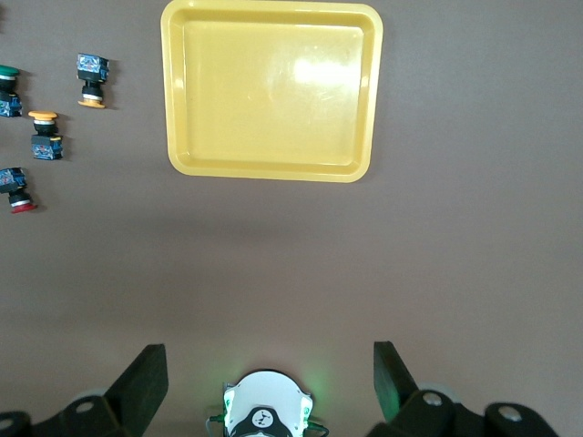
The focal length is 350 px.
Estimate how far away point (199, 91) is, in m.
0.578
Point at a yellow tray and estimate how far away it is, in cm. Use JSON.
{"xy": [273, 91], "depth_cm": 57.2}
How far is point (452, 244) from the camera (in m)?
0.630
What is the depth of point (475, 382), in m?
0.709
